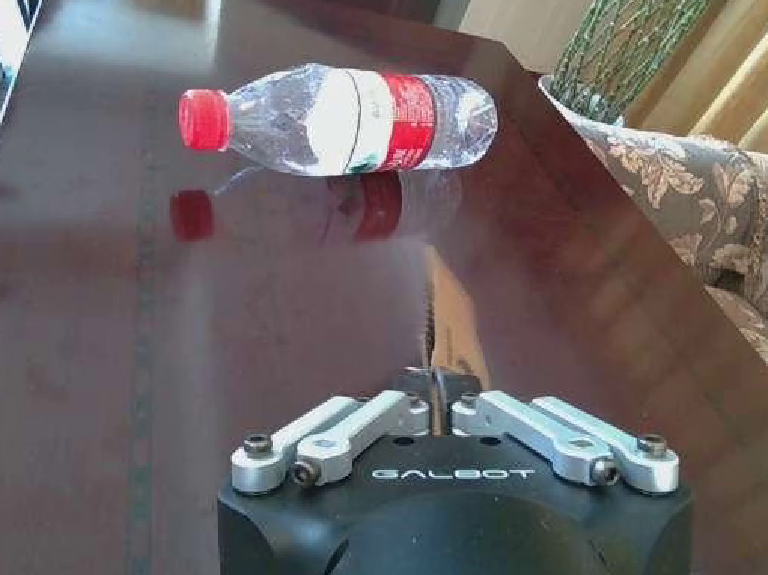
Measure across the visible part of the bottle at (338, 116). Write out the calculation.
Actual span ≈ 6.2 cm
Edges: (338, 68), (338, 175)
Apparent span = 175 − 68 = 107 px
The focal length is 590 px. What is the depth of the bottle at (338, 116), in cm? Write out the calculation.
Distance from the camera = focal length × actual span / apparent span = 590 × 6.2 / 107 = 34.2 cm
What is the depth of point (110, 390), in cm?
22.9
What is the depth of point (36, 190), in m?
0.292
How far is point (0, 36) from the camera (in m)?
1.839
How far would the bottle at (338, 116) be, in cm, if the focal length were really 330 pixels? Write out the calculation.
Distance from the camera = focal length × actual span / apparent span = 330 × 6.2 / 107 = 19.1 cm
